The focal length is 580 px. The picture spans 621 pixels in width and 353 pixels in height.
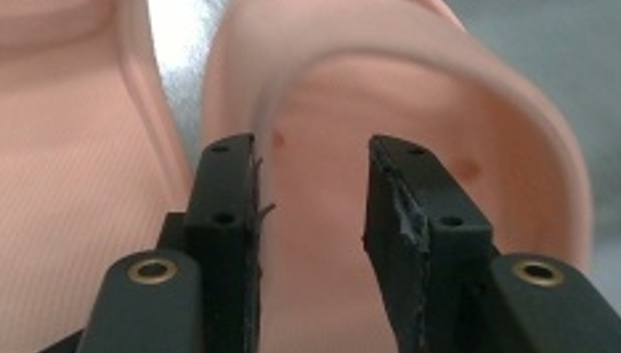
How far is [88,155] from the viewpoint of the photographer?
0.169 metres

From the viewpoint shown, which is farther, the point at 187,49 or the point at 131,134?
the point at 187,49

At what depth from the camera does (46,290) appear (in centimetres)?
13.9

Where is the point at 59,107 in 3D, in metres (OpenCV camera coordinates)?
(-0.081, -0.022, 0.183)

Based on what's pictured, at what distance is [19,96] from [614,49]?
10.92 inches

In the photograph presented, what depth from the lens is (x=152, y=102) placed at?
0.624 ft

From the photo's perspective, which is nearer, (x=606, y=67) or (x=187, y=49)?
(x=187, y=49)

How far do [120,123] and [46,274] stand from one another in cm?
5.8

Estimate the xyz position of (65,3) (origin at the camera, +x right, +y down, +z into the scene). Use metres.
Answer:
(-0.098, -0.069, 0.225)

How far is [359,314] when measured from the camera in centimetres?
17.2

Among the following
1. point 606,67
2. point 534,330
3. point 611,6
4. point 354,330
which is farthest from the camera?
point 611,6

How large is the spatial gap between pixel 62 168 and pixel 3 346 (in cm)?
5.3

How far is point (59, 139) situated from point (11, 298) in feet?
0.179

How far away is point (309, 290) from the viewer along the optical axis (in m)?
0.172

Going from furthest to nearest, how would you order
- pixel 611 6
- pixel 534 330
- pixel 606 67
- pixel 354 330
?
pixel 611 6
pixel 606 67
pixel 354 330
pixel 534 330

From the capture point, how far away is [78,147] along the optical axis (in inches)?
6.72

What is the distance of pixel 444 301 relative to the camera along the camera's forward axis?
0.084m

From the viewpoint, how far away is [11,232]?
0.481ft

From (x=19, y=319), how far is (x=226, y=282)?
82 mm

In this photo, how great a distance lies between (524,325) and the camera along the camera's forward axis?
0.066 meters

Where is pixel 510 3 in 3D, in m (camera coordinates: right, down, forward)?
(0.105, -0.091, 0.314)

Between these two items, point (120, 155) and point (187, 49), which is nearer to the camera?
point (120, 155)

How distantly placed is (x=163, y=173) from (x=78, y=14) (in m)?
0.095
